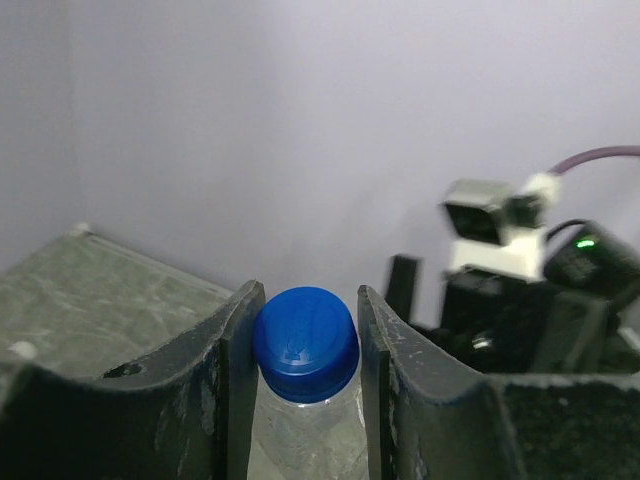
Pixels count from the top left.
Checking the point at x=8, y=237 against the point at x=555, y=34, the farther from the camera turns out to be the point at x=8, y=237.
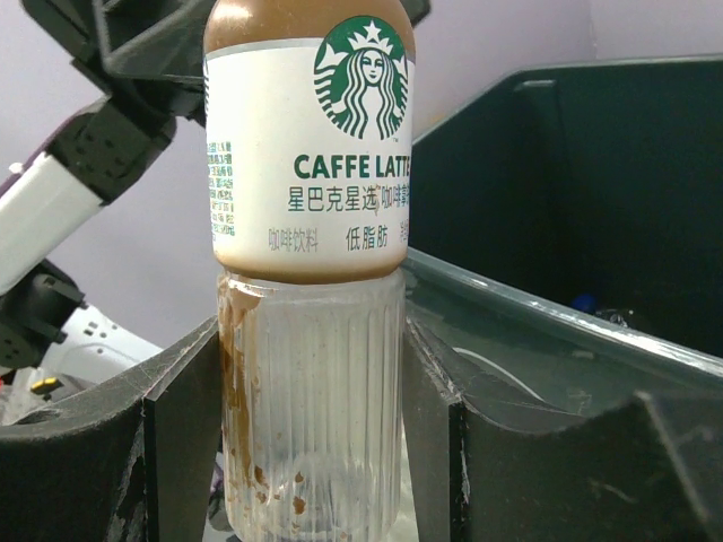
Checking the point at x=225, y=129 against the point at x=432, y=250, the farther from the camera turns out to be the point at x=432, y=250.
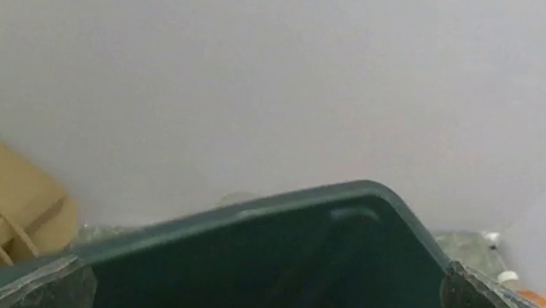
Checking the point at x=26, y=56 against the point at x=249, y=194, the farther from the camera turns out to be the point at x=249, y=194.
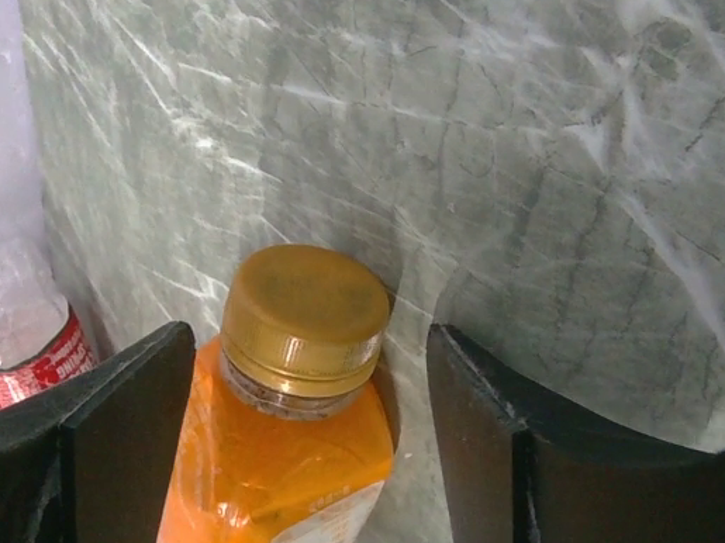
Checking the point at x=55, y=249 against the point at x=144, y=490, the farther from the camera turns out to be the point at x=55, y=249.
